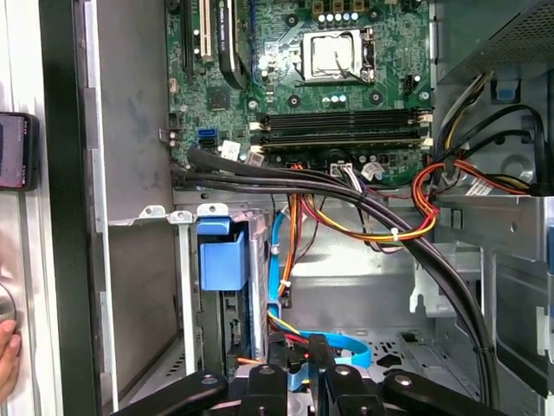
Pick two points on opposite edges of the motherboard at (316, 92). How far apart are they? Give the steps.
Physical span: about 24.3 cm
Edges: (170, 92), (430, 92)
Apparent span = 430 - 170 = 260 px
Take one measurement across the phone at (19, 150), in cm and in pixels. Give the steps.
Physical span: about 7.8 cm
Edges: (19, 113), (19, 190)
Apparent span = 190 - 113 = 77 px
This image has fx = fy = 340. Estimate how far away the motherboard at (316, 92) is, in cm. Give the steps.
Distance from the camera = focal length * physical span / apparent span = 340 * 24.3 / 260 = 31.8 cm
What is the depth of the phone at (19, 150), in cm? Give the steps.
Distance from the camera = focal length * physical span / apparent span = 340 * 7.8 / 77 = 34.4 cm
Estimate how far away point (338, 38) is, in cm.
30.8
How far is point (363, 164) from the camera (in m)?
0.309
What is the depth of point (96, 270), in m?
0.182
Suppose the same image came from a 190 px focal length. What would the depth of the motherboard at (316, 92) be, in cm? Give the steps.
Distance from the camera = focal length * physical span / apparent span = 190 * 24.3 / 260 = 17.8 cm
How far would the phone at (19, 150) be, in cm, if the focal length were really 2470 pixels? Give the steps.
Distance from the camera = focal length * physical span / apparent span = 2470 * 7.8 / 77 = 250.2 cm
